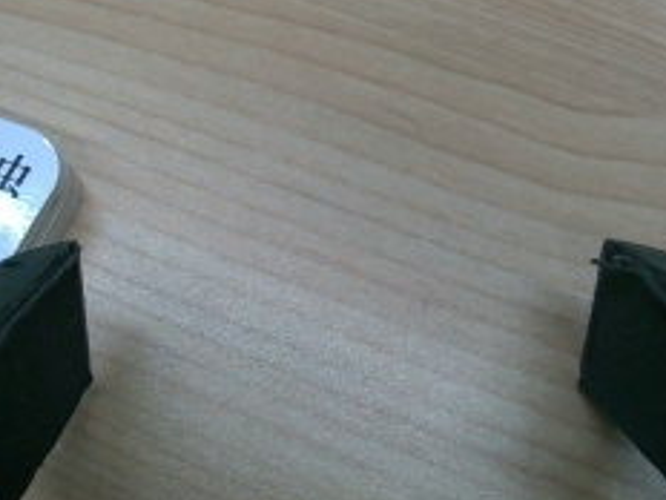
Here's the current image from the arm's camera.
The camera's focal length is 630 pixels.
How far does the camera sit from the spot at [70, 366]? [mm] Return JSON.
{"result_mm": 82}
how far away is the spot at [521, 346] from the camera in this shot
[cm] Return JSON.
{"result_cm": 10.5}
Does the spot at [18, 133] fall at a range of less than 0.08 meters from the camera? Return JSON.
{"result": false}
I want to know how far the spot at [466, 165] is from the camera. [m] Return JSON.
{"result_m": 0.117}
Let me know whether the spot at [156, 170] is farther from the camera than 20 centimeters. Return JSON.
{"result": false}
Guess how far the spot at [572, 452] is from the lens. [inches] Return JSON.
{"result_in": 3.9}
